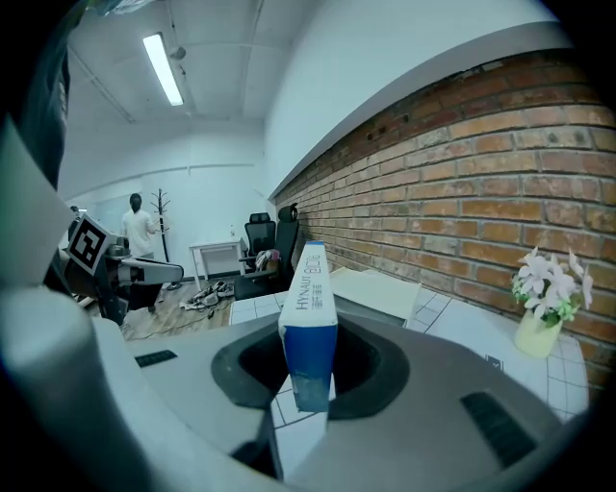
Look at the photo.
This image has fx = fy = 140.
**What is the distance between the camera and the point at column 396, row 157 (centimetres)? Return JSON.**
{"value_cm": 46.7}

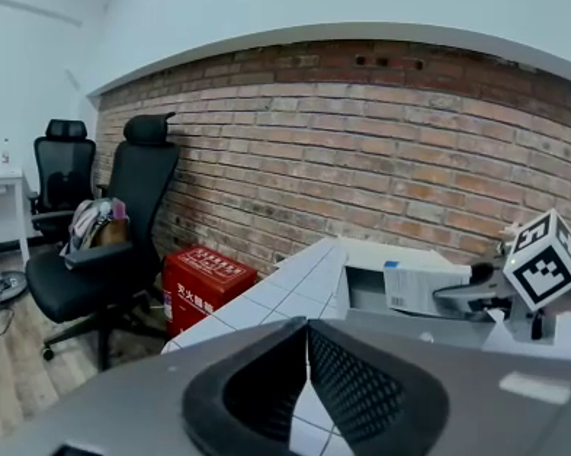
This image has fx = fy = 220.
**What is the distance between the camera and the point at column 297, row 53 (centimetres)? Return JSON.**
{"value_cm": 68.4}

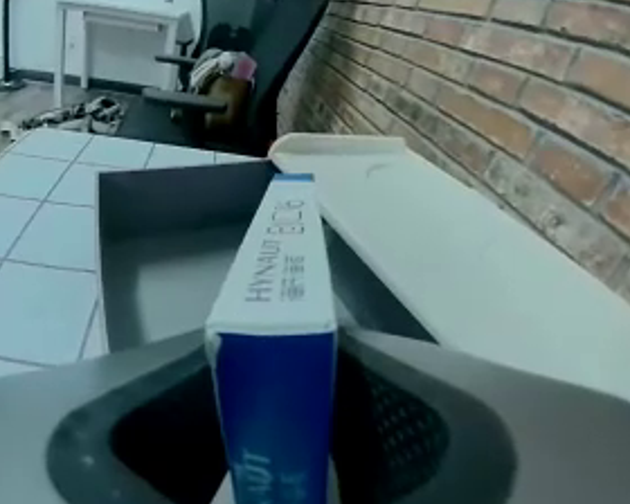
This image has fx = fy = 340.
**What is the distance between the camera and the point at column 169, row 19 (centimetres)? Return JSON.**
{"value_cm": 160.6}

